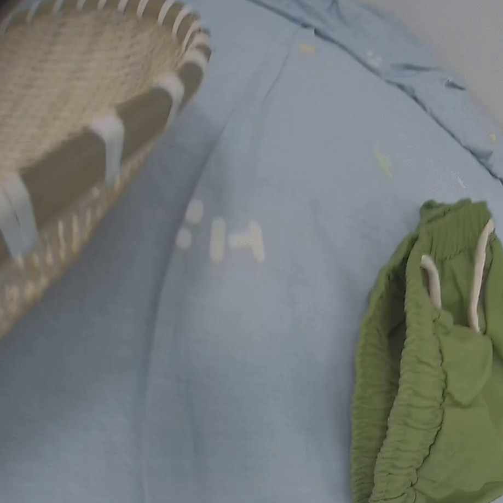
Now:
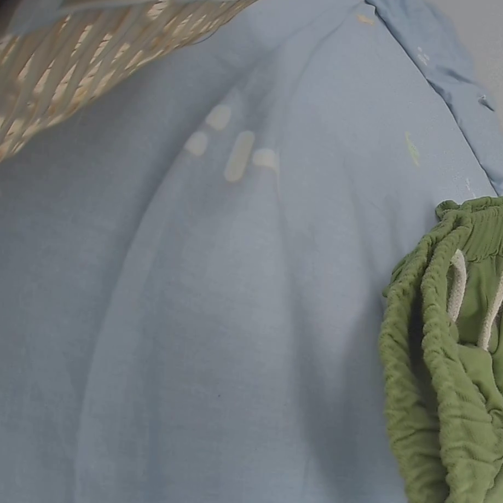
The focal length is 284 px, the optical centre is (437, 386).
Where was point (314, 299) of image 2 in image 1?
[303, 325]
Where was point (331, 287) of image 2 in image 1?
[317, 312]
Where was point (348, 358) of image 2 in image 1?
[340, 365]
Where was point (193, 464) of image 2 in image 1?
[230, 460]
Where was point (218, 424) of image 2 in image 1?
[244, 430]
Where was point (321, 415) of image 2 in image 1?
[323, 413]
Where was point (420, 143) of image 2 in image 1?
[386, 151]
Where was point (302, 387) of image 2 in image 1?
[304, 394]
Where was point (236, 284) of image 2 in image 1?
[240, 330]
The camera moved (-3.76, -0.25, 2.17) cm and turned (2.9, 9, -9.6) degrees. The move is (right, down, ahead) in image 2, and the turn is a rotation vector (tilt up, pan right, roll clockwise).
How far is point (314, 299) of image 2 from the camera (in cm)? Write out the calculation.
Match in image 1: (303, 325)
Lens distortion: too large to triangulate
Depth ≈ 11.6 cm
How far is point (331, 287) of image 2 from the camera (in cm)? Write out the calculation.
Match in image 1: (317, 312)
Lens distortion: too large to triangulate
Depth ≈ 12.6 cm
